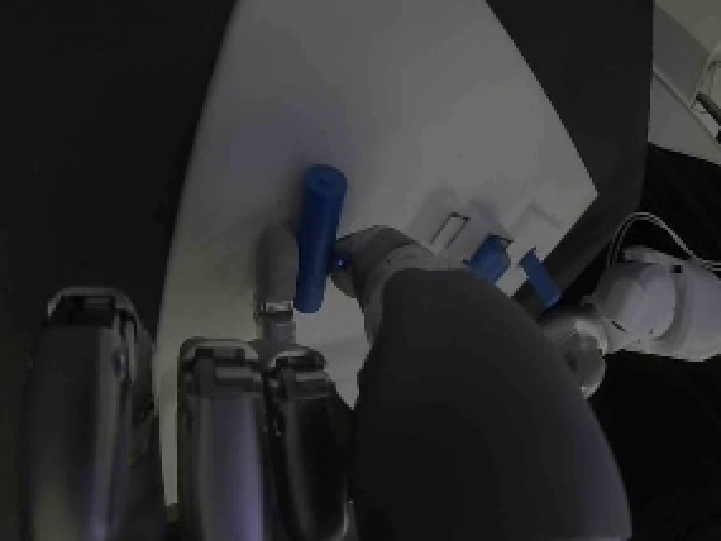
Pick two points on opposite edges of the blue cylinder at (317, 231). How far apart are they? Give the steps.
Actual size ≈ 5.3 cm
Endpoints: (306, 312), (327, 167)
Apparent size = √((327 - 306)² + (312 - 167)²) = 147 px
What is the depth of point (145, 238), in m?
0.097
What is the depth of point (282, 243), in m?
0.119
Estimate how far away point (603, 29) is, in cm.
13.6
